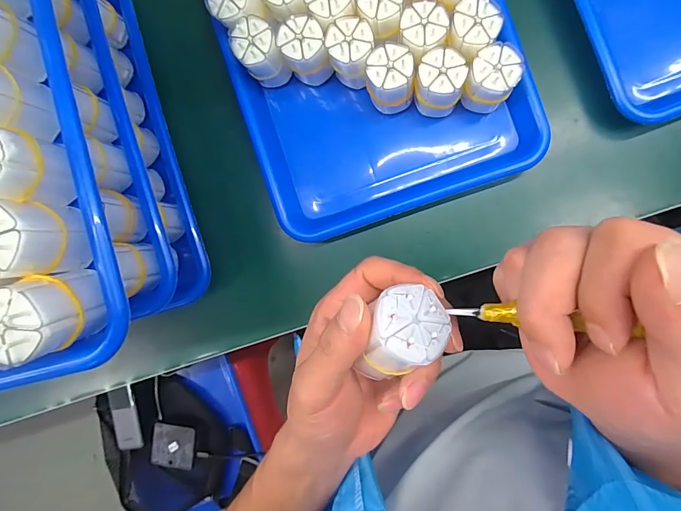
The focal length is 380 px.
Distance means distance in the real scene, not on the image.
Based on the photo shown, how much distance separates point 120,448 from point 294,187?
2.166 ft

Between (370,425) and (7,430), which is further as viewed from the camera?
(7,430)

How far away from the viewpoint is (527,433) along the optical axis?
33.3 centimetres

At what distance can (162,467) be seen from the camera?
0.75 meters

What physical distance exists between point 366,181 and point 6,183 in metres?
0.26

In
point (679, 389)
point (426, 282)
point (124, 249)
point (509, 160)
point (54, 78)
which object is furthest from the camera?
point (509, 160)

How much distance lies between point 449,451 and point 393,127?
0.955 feet

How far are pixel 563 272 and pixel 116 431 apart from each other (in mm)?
834

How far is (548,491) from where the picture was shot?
0.891 feet

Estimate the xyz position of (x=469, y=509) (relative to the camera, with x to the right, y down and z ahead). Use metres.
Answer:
(0.089, 0.171, 0.269)

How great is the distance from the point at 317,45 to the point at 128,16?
0.20 m

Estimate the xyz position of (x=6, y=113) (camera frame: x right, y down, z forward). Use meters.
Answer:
(-0.175, -0.076, 0.211)

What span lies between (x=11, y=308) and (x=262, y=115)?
0.24 metres

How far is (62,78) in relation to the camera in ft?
0.73

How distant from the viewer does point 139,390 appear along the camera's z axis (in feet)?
2.43

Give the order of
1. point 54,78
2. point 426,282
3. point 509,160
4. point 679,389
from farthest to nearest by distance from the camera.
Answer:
point 509,160 > point 54,78 > point 426,282 > point 679,389

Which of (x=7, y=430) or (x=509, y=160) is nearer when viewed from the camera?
(x=509, y=160)

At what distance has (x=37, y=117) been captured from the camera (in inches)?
9.30

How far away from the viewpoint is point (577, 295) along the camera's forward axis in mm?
139

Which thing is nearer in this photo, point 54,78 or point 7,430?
point 54,78

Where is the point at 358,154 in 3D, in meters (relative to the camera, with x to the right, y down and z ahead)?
(0.020, -0.101, 0.371)

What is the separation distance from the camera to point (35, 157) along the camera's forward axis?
0.695ft

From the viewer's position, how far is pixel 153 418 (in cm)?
76.3
